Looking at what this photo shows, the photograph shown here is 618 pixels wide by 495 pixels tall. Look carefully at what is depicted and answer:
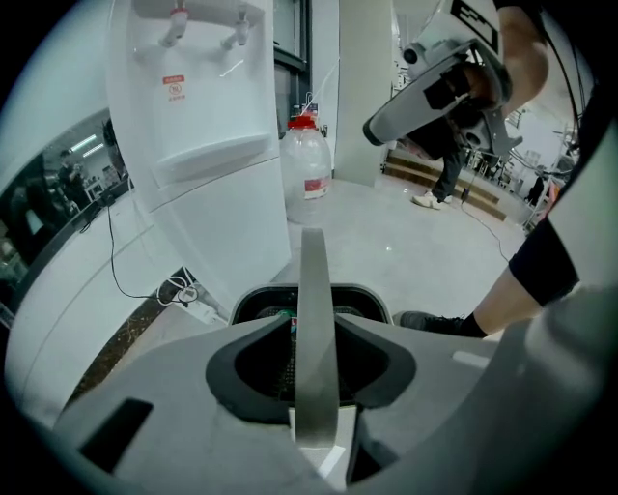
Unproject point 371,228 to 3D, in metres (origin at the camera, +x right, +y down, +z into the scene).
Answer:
(0.343, -0.086, 0.755)

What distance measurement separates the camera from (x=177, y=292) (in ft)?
1.444

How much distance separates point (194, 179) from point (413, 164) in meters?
2.320

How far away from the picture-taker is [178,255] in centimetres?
20.3

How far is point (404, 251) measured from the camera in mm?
622

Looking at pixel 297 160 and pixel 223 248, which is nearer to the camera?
pixel 223 248

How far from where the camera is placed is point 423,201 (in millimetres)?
1001

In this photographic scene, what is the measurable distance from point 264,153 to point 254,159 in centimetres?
3.1

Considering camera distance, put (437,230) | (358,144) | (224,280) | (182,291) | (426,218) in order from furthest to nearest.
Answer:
(358,144) > (426,218) > (437,230) > (182,291) > (224,280)

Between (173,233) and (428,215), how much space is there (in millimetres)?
1336

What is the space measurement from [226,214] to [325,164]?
535mm

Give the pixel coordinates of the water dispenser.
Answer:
[202, 156]

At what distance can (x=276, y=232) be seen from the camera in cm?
43.4

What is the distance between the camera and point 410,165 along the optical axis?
159.0 centimetres

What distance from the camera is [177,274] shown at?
0.434 meters

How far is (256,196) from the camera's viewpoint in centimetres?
31.5

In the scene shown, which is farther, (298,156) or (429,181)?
(429,181)

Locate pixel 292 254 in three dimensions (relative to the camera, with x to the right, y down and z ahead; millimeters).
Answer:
(-71, 45, 622)
